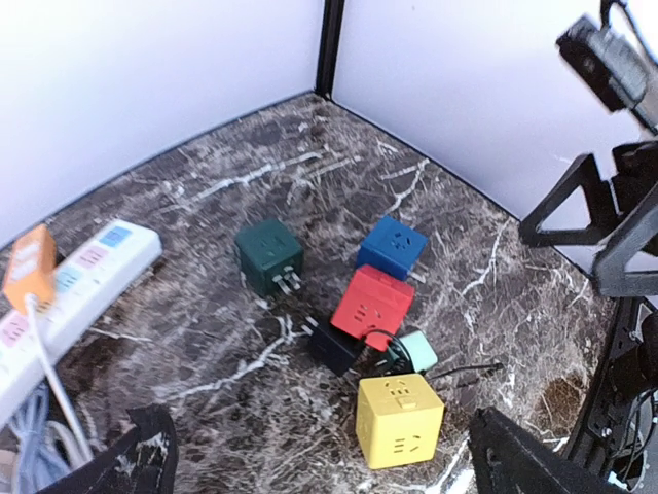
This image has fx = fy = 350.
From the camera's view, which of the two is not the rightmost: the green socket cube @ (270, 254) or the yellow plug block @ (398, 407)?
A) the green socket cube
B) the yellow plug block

A

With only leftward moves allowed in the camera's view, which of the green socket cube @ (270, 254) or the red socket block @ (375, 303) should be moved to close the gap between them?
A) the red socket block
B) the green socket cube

A

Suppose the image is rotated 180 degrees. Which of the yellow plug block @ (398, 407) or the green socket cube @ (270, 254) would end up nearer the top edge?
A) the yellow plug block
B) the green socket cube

A

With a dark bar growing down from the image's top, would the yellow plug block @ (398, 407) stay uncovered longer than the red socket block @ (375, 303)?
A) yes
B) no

A

